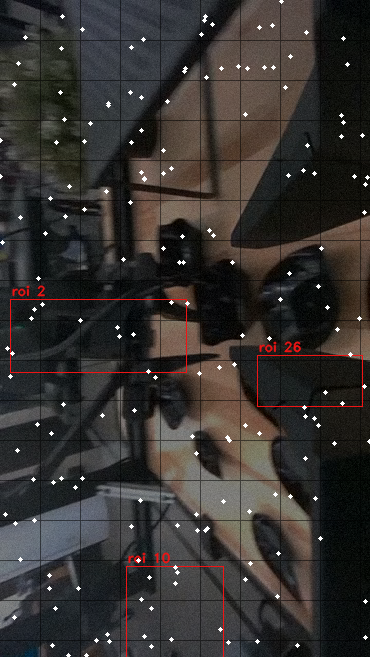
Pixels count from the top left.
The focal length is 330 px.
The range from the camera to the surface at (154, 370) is 351mm.
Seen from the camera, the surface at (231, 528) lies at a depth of 454mm.
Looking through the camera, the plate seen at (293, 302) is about 288mm away.
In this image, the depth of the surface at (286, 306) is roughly 296mm.
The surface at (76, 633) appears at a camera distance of 615mm.
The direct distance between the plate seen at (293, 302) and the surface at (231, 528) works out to 341mm.
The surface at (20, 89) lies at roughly 410mm from the camera.
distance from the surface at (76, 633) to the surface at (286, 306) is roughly 731mm
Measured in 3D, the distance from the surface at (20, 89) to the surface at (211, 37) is 363mm.
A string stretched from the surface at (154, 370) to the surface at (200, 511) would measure 308mm.
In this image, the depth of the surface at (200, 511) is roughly 526mm.
